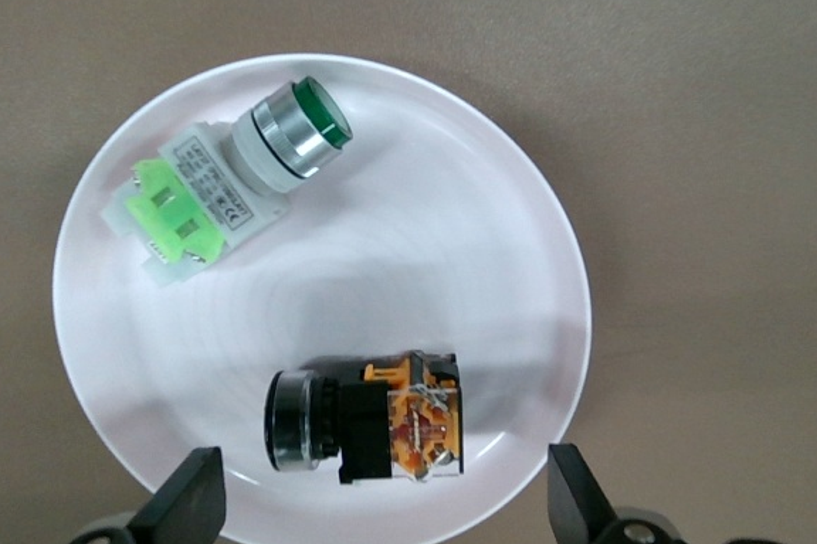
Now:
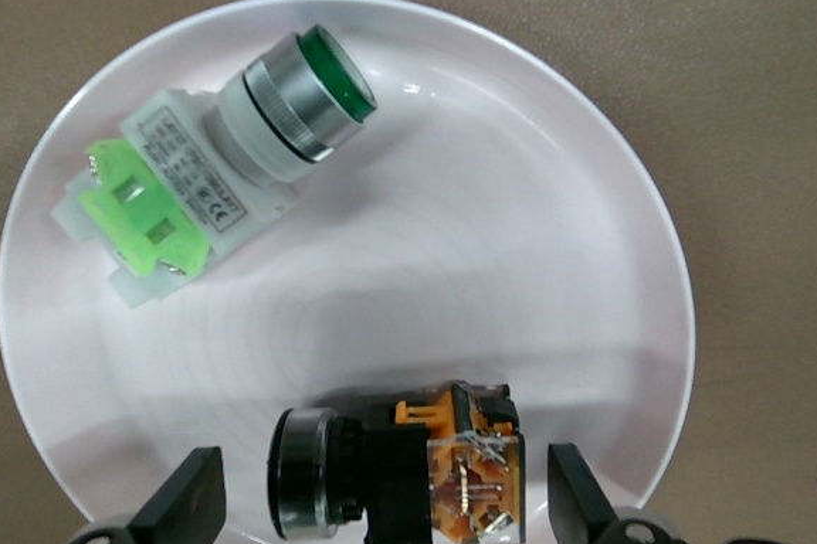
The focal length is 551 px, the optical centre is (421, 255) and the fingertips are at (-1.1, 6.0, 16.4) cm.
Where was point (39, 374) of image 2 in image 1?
[81, 341]
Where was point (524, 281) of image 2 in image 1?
[466, 270]
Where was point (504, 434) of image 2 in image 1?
[447, 387]
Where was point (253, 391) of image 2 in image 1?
[251, 357]
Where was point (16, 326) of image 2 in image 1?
[66, 303]
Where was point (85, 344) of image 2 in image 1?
[120, 318]
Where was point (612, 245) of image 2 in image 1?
[532, 244]
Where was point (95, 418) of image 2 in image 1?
[126, 378]
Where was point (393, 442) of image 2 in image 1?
[361, 394]
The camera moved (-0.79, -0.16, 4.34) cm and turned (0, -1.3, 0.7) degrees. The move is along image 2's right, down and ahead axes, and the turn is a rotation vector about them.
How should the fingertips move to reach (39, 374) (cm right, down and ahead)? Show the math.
Match in image 1: (81, 341)
Lens distortion: small
With the camera's turn undone = (81, 341) rotated by (0, 1.3, -0.7) degrees = (99, 344)
Disparity in x = 99 - 39 = 60 px
Pixels from centre = 99 - 421 = -322 px
Depth = (focal length · move right - pixels from centre · move ahead) / disparity = (551 · (-0.79) - (-322) · 4.34) / 60 = (-435.29 - (-1397.48)) / 60 = 962.19 / 60 = 16.0 cm
Right of the camera = (x - centre x) · depth / focal length = (39 - 421) · 16.0 / 551 = -11.1 cm
Down from the camera = (y - centre y) · depth / focal length = (374 - 255) · 16.0 / 551 = 3.5 cm
Offset = (right, down, depth) - fingertips = (-11.1, 3.5, 16.0) - (-1.1, 6.0, 16.4) = (-10.0, -2.5, -0.4) cm
Between the fingers? no
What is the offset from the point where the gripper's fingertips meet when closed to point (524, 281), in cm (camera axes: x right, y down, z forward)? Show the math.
Match in image 1: (466, 270)
Lens distortion: small
With the camera's turn undone = (466, 270) rotated by (0, 1.3, -0.7) degrees = (479, 269)
Disparity in x = 479 - 524 = -45 px
Pixels from centre = 479 - 421 = 58 px
Depth = (focal length · move right - pixels from centre · move ahead) / disparity = (551 · (-0.79) - 58 · 4.34) / (-45) = (-435.29 - 251.72) / (-45) = -687.01 / (-45) = 15.3 cm
Right of the camera = (x - centre x) · depth / focal length = (524 - 421) · 15.3 / 551 = 2.9 cm
Down from the camera = (y - centre y) · depth / focal length = (281 - 255) · 15.3 / 551 = 0.7 cm
Offset = (right, down, depth) - fingertips = (2.9, 0.7, 15.3) - (-1.1, 6.0, 16.4) = (4.0, -5.3, -1.1) cm
Between the fingers? no
